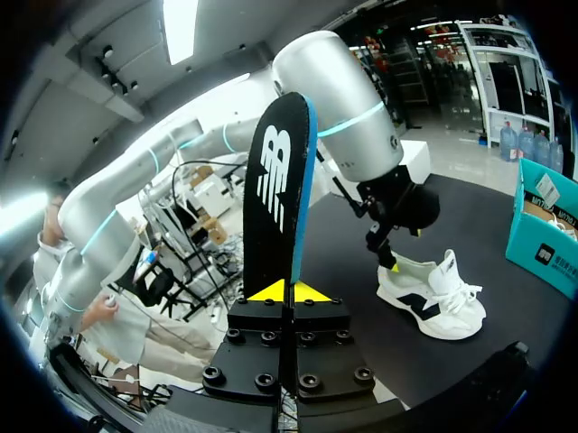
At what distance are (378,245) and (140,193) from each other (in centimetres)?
197.0

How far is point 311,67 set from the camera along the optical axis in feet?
0.519

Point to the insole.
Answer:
(277, 203)

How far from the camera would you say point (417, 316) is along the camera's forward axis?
28.3 centimetres

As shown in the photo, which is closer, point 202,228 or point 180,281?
point 180,281

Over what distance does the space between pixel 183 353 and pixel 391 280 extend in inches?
49.10

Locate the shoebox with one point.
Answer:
(545, 234)

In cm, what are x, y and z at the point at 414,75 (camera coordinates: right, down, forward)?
(321.9, -353.8, 317.8)

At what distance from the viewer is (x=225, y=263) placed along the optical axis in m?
2.047

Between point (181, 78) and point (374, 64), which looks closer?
point (374, 64)

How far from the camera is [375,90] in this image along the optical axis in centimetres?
17.6

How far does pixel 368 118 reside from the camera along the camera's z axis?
0.176 m

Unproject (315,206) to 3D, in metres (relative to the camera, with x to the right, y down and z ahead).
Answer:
(0.120, -0.028, 0.873)

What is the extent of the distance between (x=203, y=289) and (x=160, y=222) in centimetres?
82.5

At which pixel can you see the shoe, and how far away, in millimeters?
(433, 303), 256 millimeters

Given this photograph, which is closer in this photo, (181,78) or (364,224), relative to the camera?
(364,224)

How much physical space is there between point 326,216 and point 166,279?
1.959 metres

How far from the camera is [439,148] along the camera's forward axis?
2.016 metres

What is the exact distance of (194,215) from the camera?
4.062 meters

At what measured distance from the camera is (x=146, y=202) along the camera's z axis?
4.664ft
